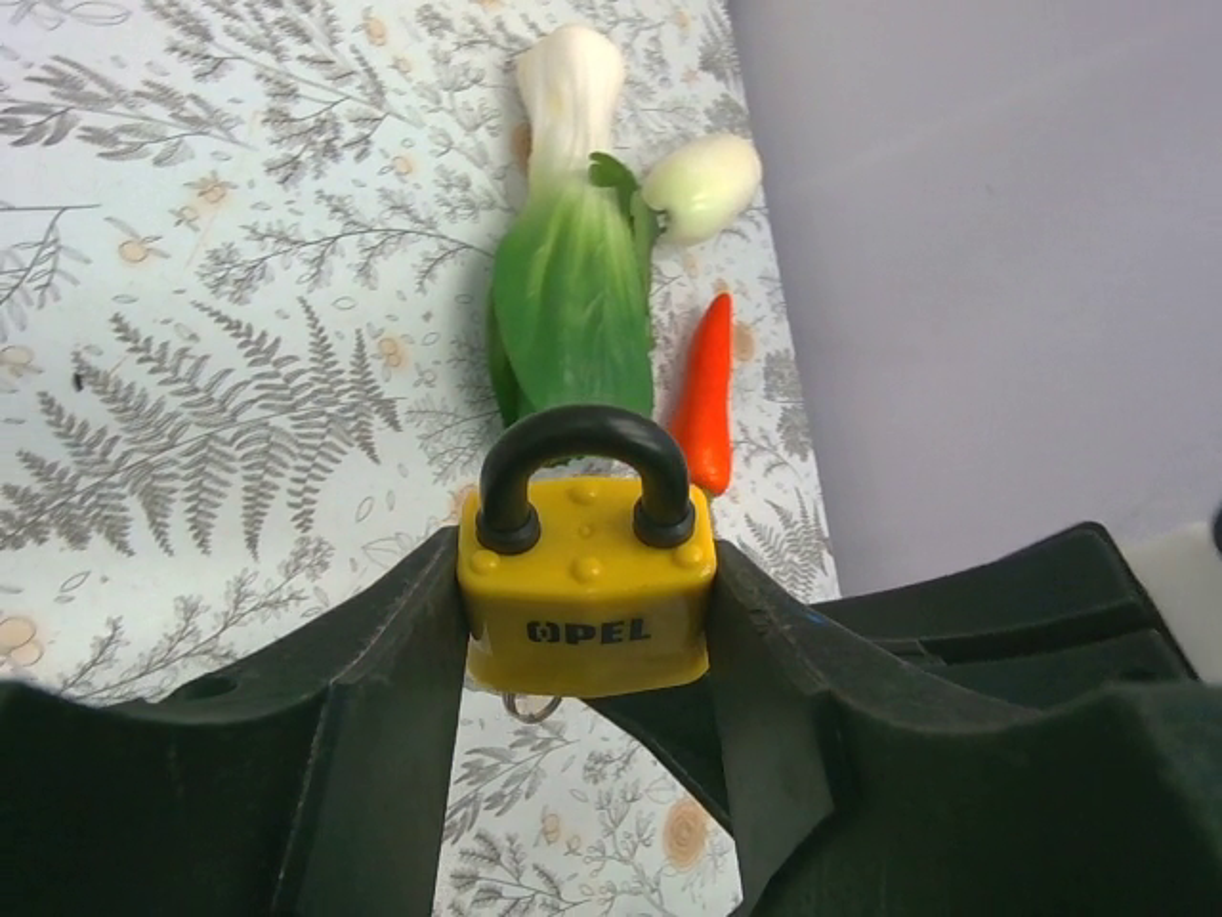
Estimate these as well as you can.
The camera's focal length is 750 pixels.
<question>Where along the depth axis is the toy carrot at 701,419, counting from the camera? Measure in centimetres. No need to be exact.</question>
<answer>45</answer>
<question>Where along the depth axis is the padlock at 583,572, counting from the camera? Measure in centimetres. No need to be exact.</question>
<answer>12</answer>
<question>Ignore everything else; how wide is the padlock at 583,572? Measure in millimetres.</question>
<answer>43</answer>
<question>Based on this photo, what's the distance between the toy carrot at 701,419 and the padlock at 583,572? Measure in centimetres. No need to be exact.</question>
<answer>34</answer>
